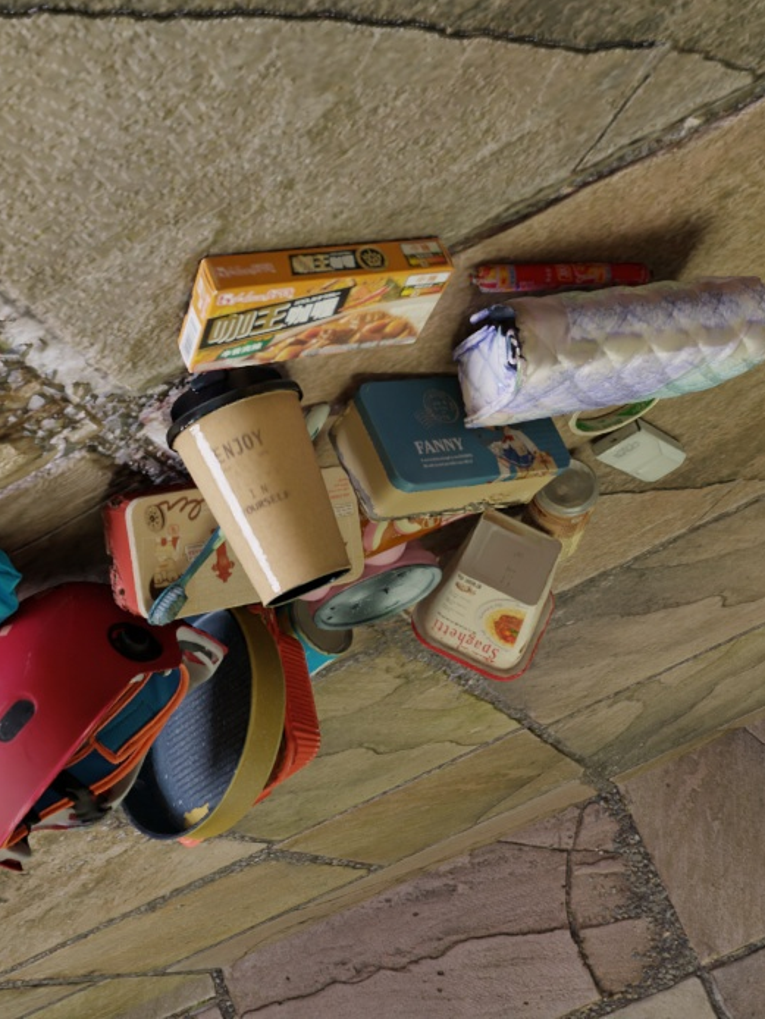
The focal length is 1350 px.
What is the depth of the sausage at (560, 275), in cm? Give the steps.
Opposite edges: (470, 279), (651, 275)
Real span ~ 11.9 cm
Span in the image = sqrt((651 - 470)**2 + (279 - 275)**2) = 181 px
Distance = focal length * real span / span in the image = 1350 * 11.9 / 181 = 88.8 cm
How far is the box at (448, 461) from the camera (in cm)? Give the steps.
Opposite edges: (336, 455), (557, 429)
Real span ~ 15.7 cm
Span in the image = sqrt((557 - 336)**2 + (455 - 429)**2) = 223 px
Distance = focal length * real span / span in the image = 1350 * 15.7 / 223 = 95.0 cm
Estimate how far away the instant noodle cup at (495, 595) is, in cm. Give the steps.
Opposite edges: (524, 522), (459, 662)
Real span ~ 13.7 cm
Span in the image = sqrt((524 - 459)**2 + (662 - 522)**2) = 154 px
Distance = focal length * real span / span in the image = 1350 * 13.7 / 154 = 120.1 cm
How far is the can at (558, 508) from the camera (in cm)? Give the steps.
Opposite edges: (537, 527), (593, 471)
Real span ~ 7.1 cm
Span in the image = sqrt((593 - 537)**2 + (527 - 471)**2) = 79 px
Distance = focal length * real span / span in the image = 1350 * 7.1 / 79 = 121.3 cm
